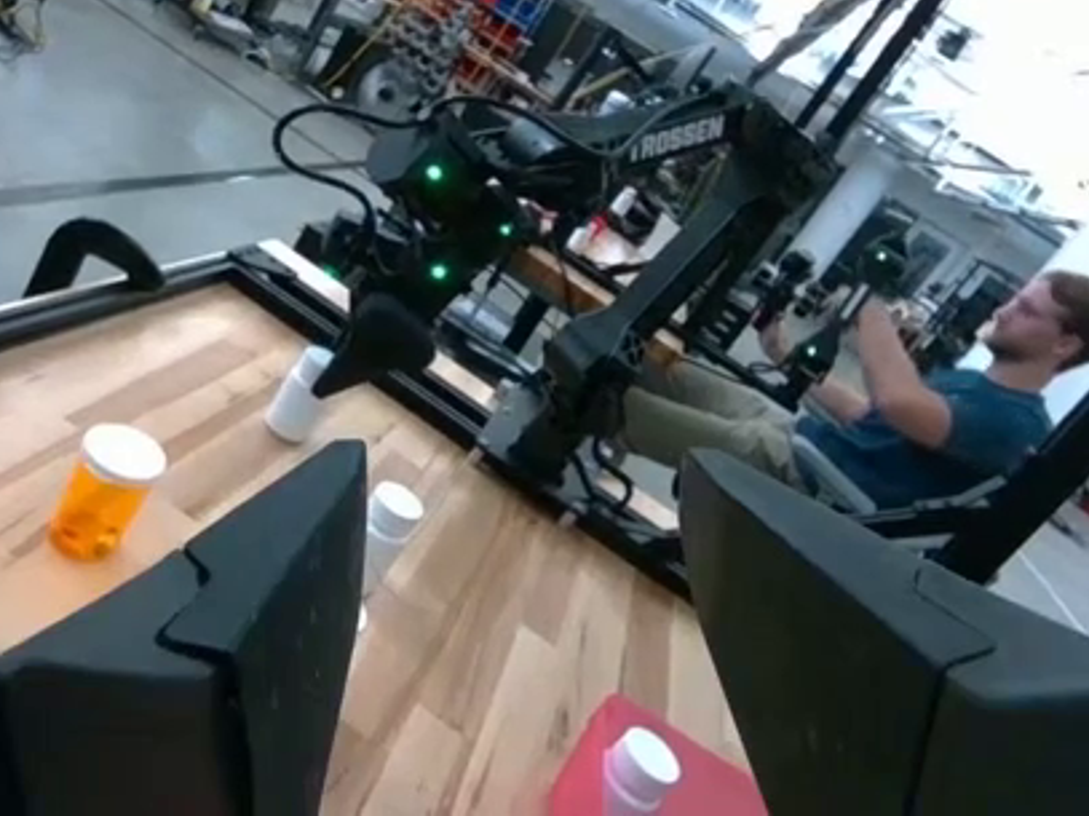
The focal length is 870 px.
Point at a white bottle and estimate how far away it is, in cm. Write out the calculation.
Location: (640, 763)
Opposite edges: (603, 771), (678, 771)
Size in pixels = 678 - 603 = 75 px
Real size ≈ 4.1 cm
Distance = focal length × real size / size in pixels = 870 × 4.1 / 75 = 47.6 cm
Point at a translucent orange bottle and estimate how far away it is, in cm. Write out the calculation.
Location: (121, 464)
Opposite edges: (72, 557), (135, 430)
Size in pixels = √((135 - 72)² + (557 - 430)²) = 142 px
Real size ≈ 7.9 cm
Distance = focal length × real size / size in pixels = 870 × 7.9 / 142 = 48.4 cm
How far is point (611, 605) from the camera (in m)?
0.756
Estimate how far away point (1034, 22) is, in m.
4.473
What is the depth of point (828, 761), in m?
0.077
